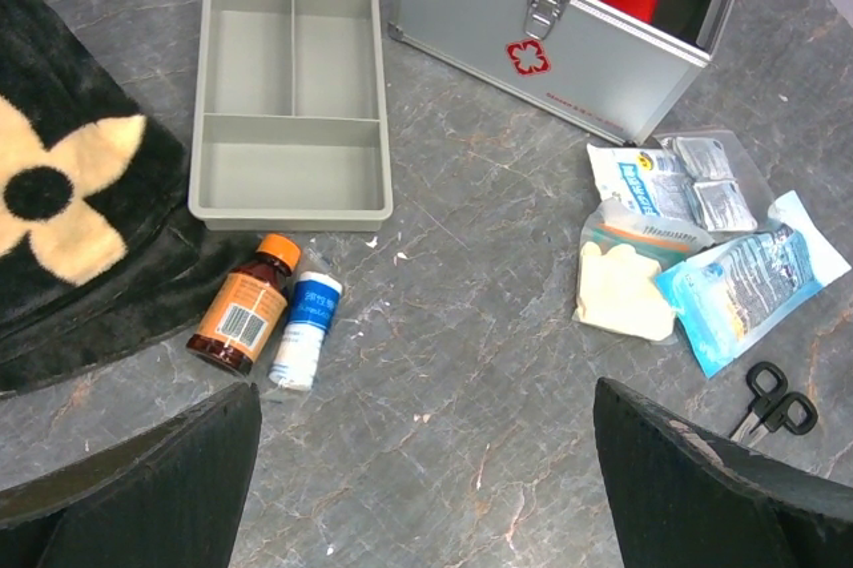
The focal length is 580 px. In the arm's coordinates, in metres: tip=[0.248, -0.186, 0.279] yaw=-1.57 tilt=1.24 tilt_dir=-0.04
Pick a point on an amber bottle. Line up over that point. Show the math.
Amber bottle: pixel (248, 302)
Where the gripper would land: (373, 483)
Offset right in the image: about -0.088 m
Offset up in the image: about 0.111 m
Image right, in the arm's axes = (cos(yaw), sin(yaw)) = (cos(-1.57), sin(-1.57)) = (0.001, -1.000)
Image up, in the arm's axes = (-sin(yaw), cos(yaw)) = (1.000, 0.001)
Move = offset right * image right + offset up * image up = -0.088 * (0.001, -1.000) + 0.111 * (1.000, 0.001) = (0.111, 0.088) m
New position = tip + move = (0.248, -0.186) + (0.111, 0.088) = (0.359, -0.098) m
Distance to move = sqrt(0.111^2 + 0.088^2) = 0.142 m
Lined up to begin with (within 0.02 m)? 0.142 >= 0.02, so no
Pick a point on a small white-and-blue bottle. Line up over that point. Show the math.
Small white-and-blue bottle: pixel (305, 329)
Where the gripper would land: (373, 483)
Offset right in the image: about -0.051 m
Offset up in the image: about 0.099 m
Image right, in the arm's axes = (cos(yaw), sin(yaw)) = (cos(-1.57), sin(-1.57)) = (0.001, -1.000)
Image up, in the arm's axes = (-sin(yaw), cos(yaw)) = (1.000, 0.001)
Move = offset right * image right + offset up * image up = -0.051 * (0.001, -1.000) + 0.099 * (1.000, 0.001) = (0.099, 0.051) m
New position = tip + move = (0.248, -0.186) + (0.099, 0.051) = (0.347, -0.135) m
Distance to move = sqrt(0.099^2 + 0.051^2) = 0.111 m
Lined up to begin with (within 0.02 m)? 0.111 >= 0.02, so no
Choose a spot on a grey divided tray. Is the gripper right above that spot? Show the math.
Grey divided tray: pixel (289, 113)
Where the gripper would land: (373, 483)
Offset right in the image: about -0.080 m
Offset up in the image: about 0.295 m
Image right, in the arm's axes = (cos(yaw), sin(yaw)) = (cos(-1.57), sin(-1.57)) = (0.001, -1.000)
Image up, in the arm's axes = (-sin(yaw), cos(yaw)) = (1.000, 0.001)
Move = offset right * image right + offset up * image up = -0.080 * (0.001, -1.000) + 0.295 * (1.000, 0.001) = (0.295, 0.080) m
New position = tip + move = (0.248, -0.186) + (0.295, 0.080) = (0.543, -0.106) m
Distance to move = sqrt(0.295^2 + 0.080^2) = 0.306 m
Lined up (within 0.02 m)? 0.306 >= 0.02, so no
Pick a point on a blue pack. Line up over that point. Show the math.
Blue pack: pixel (748, 281)
Where the gripper would land: (373, 483)
Offset right in the image: about 0.305 m
Offset up in the image: about 0.163 m
Image right, in the arm's axes = (cos(yaw), sin(yaw)) = (cos(-1.57), sin(-1.57)) = (0.001, -1.000)
Image up, in the arm's axes = (-sin(yaw), cos(yaw)) = (1.000, 0.001)
Move = offset right * image right + offset up * image up = 0.305 * (0.001, -1.000) + 0.163 * (1.000, 0.001) = (0.163, -0.305) m
New position = tip + move = (0.248, -0.186) + (0.163, -0.305) = (0.411, -0.491) m
Distance to move = sqrt(0.163^2 + (-0.305)^2) = 0.346 m
Lined up to begin with (within 0.02 m)? 0.346 >= 0.02, so no
